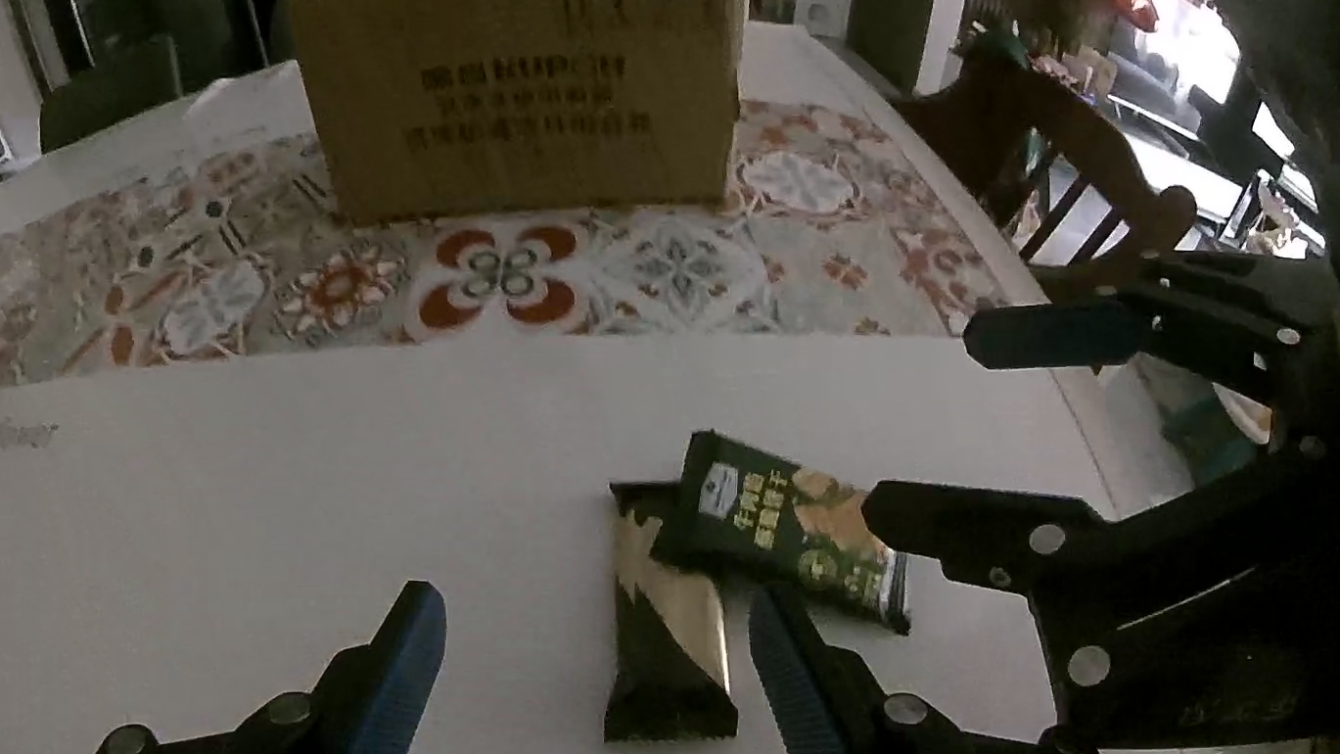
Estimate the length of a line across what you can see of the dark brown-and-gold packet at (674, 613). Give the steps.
Actual size ≈ 3.5 cm
Opposite edges: (615, 613), (723, 613)
Apparent size = 723 - 615 = 108 px
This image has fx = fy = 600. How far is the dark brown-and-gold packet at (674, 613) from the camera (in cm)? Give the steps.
Distance = focal length · actual size / apparent size = 600 · 3.5 / 108 = 19.4 cm
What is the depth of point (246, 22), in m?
1.188
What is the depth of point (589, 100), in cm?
27.5
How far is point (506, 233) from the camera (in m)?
0.323
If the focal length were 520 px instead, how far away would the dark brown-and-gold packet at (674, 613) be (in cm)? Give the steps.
Distance = focal length · actual size / apparent size = 520 · 3.5 / 108 = 16.9 cm
